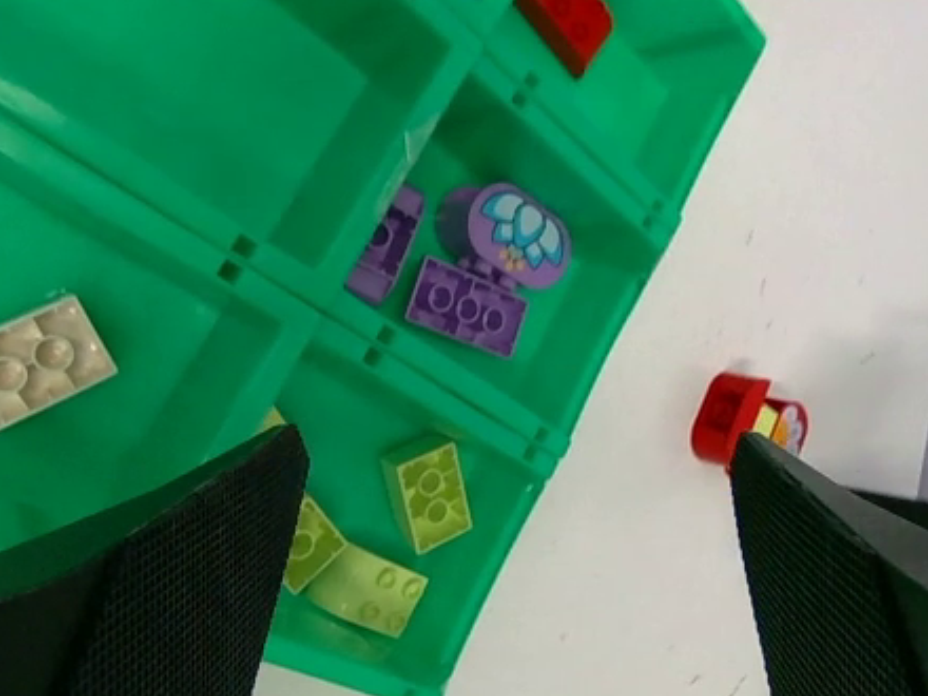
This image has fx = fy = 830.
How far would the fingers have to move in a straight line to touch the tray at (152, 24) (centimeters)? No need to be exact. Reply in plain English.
The gap from the gripper tips to the tray at (152, 24) is around 26cm.
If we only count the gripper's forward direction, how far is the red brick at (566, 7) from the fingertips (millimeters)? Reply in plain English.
Along where the gripper points, the separation between its tips and the red brick at (566, 7) is 310mm.
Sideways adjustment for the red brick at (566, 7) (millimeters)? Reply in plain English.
Measured sideways from the fingers, the position of the red brick at (566, 7) is 11mm right.
